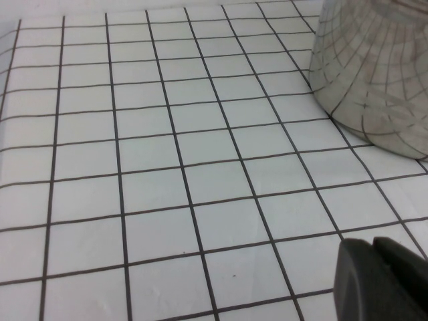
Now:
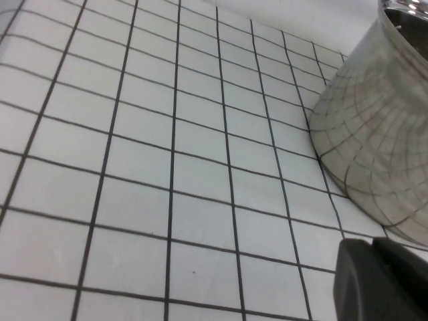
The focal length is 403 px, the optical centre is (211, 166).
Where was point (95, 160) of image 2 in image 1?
[112, 203]
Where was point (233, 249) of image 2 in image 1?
[267, 239]
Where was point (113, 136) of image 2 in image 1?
[122, 174]
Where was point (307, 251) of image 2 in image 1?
[343, 216]
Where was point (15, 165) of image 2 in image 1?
[42, 236]
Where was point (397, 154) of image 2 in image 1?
[401, 85]
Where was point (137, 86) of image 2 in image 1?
[131, 118]
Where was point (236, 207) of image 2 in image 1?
[259, 198]
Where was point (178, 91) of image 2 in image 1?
[171, 106]
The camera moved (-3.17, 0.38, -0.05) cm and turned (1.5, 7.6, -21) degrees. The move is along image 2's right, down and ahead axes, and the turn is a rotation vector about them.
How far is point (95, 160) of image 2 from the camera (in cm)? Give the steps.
In image 1: (112, 203)
Lens distortion: small
Corrected for the turn = (112, 203) rotated by (-1.5, -7.6, 21) degrees = (45, 166)
Disparity in x = 45 - 95 = -50 px
Pixels from centre = 45 - 211 = -166 px
Depth = (focal length * move right - pixels from centre * move ahead) / disparity = (403 * (-3.17) - (-166) * (-0.05)) / (-50) = (-1277.51 - 8.3) / (-50) = -1285.81 / (-50) = 25.7 cm
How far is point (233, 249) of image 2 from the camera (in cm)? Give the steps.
In image 1: (267, 239)
Lens distortion: small
Corrected for the turn = (267, 239) rotated by (-1.5, -7.6, 21) degrees = (183, 255)
Disparity in x = 183 - 233 = -50 px
Pixels from centre = 183 - 211 = -28 px
Depth = (focal length * move right - pixels from centre * move ahead) / disparity = (403 * (-3.17) - (-28) * (-0.05)) / (-50) = (-1277.51 - 1.4) / (-50) = -1278.91 / (-50) = 25.6 cm
